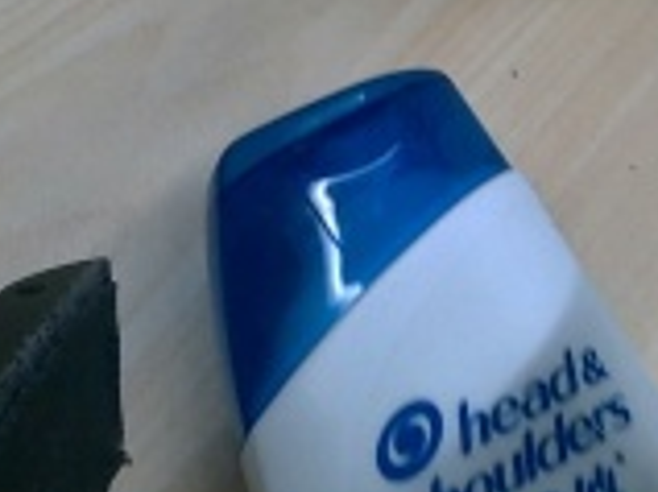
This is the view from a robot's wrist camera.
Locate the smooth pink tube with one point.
no smooth pink tube in view
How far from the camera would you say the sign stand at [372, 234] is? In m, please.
not visible
